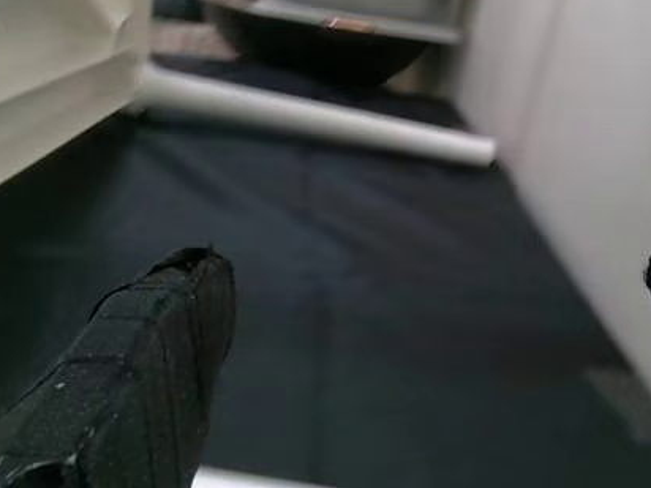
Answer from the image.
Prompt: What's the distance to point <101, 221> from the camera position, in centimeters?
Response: About 46.4 cm

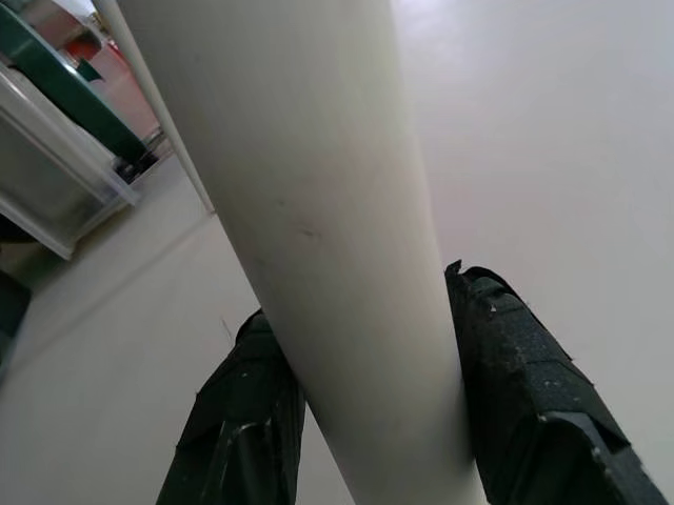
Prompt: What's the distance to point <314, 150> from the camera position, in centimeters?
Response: About 5.1 cm

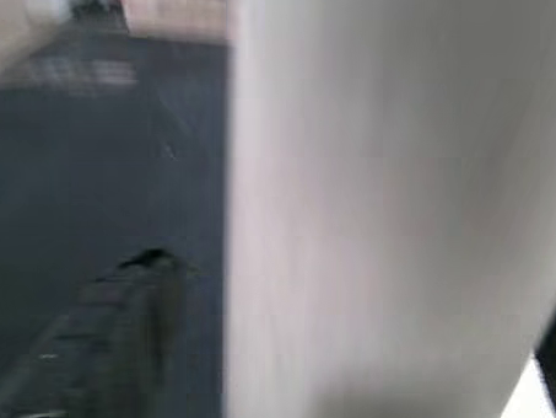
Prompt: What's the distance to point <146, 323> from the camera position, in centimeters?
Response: About 8.3 cm

